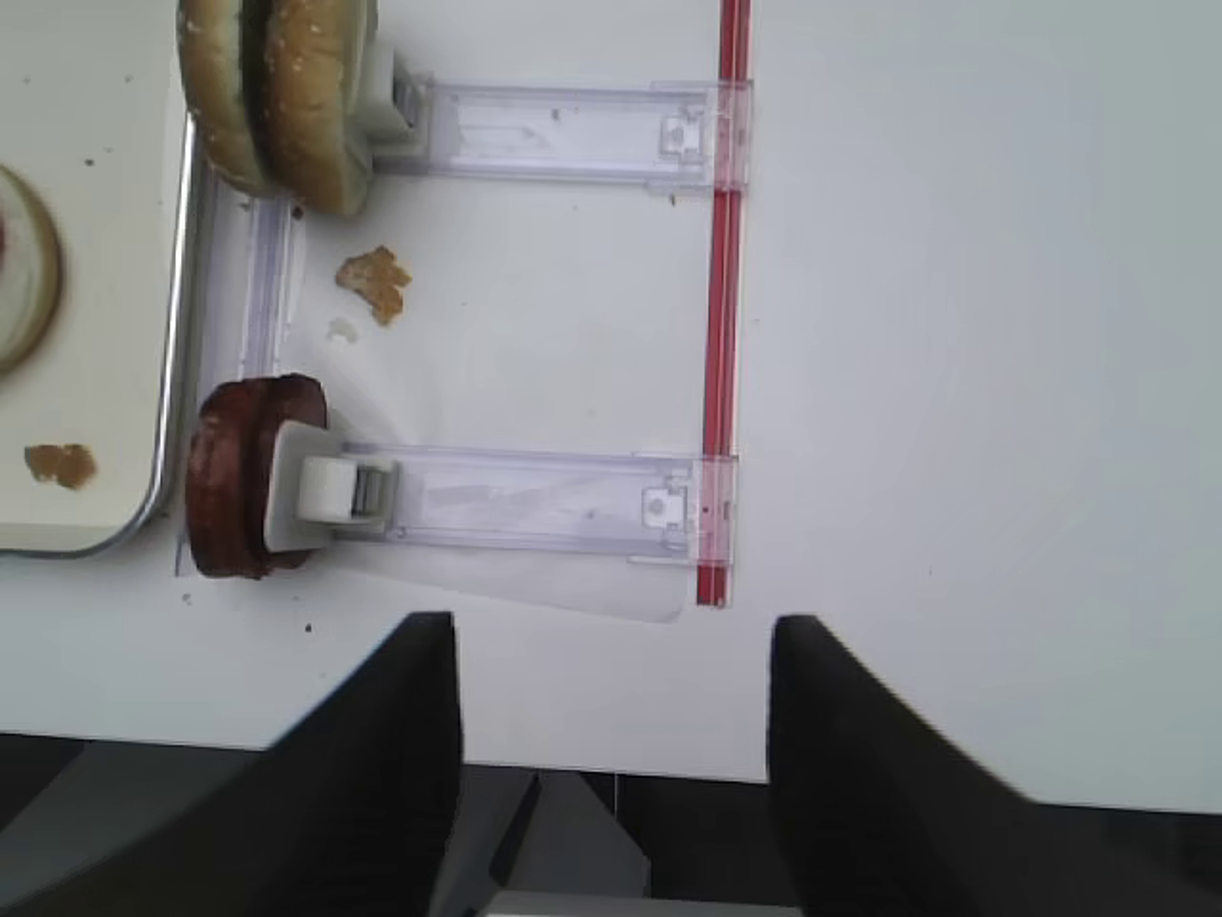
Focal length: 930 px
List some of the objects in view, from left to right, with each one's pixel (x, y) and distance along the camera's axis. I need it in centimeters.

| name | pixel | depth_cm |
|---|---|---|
| bread bun | [29, 245] | 32.2 |
| brown crumb | [69, 467] | 32.8 |
| white tray | [92, 111] | 34.2 |
| bread bun | [220, 42] | 24.9 |
| bread bun | [316, 48] | 26.1 |
| white plastic block | [327, 484] | 28.0 |
| brown crumb | [377, 276] | 33.3 |
| clear plastic rail | [665, 138] | 33.5 |
| clear plastic rail | [667, 509] | 32.1 |
| red strip | [720, 388] | 32.6 |

